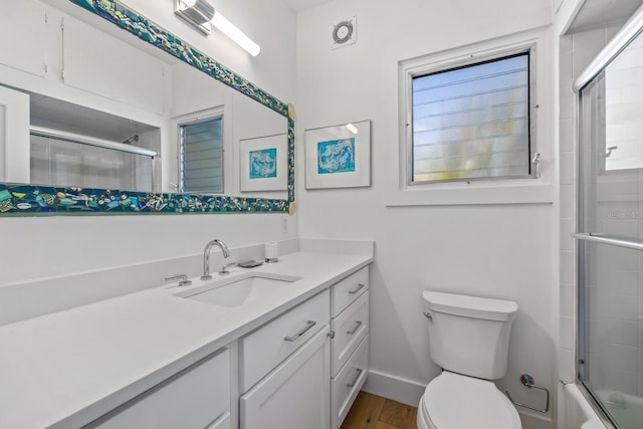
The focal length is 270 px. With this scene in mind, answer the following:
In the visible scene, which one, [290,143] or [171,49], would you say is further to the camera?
[290,143]

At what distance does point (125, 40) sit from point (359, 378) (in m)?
1.99

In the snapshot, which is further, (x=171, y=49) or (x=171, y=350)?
(x=171, y=49)

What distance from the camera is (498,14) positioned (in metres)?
1.51

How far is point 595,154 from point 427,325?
120 centimetres

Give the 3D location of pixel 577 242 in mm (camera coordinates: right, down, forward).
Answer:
(1208, 133, 1291)

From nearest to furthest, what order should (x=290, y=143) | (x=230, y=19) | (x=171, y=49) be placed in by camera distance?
(x=171, y=49) → (x=230, y=19) → (x=290, y=143)

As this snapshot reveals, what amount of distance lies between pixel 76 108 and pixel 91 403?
92cm

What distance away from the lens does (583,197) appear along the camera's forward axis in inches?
50.3

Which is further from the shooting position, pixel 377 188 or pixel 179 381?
pixel 377 188

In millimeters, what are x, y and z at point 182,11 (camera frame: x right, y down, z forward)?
(-624, -910, 1226)

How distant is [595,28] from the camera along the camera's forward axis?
1229mm

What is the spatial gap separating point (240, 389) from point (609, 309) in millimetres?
1594

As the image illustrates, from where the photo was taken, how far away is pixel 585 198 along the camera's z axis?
1.27 metres

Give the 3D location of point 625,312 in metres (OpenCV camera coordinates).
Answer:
(1.33, 0.43, 1.19)

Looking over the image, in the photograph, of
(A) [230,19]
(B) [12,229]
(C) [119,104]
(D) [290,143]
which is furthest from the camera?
(D) [290,143]

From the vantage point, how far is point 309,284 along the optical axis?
3.58ft

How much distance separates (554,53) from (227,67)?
66.6 inches

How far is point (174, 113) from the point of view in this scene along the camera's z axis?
3.98 feet

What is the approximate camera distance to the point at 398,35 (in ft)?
5.75

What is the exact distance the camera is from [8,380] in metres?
0.49

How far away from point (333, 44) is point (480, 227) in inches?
62.4

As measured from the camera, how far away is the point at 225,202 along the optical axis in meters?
1.47
